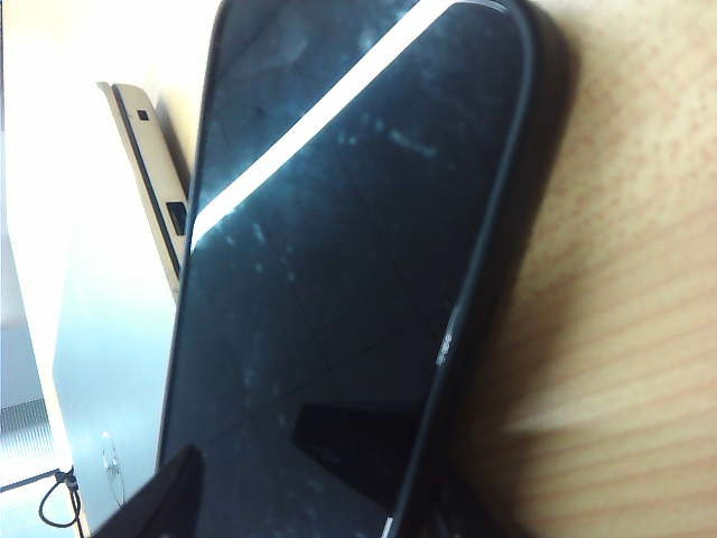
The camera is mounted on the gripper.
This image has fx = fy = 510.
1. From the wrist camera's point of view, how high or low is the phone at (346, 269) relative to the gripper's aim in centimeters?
Looks like 3.7 cm up.
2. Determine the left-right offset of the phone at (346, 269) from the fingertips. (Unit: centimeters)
About 0.6 cm to the right, I think.
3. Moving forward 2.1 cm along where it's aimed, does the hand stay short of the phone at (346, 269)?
no
